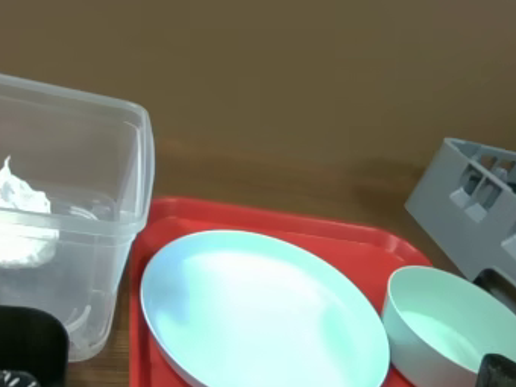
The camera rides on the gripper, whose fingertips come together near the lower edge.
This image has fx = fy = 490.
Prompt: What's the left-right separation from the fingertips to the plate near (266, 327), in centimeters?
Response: 2.0 cm to the right.

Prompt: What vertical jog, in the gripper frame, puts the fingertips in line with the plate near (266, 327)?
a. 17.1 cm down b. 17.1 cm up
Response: a. 17.1 cm down

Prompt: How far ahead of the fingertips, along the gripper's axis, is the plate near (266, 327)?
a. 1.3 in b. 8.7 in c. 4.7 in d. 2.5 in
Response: b. 8.7 in

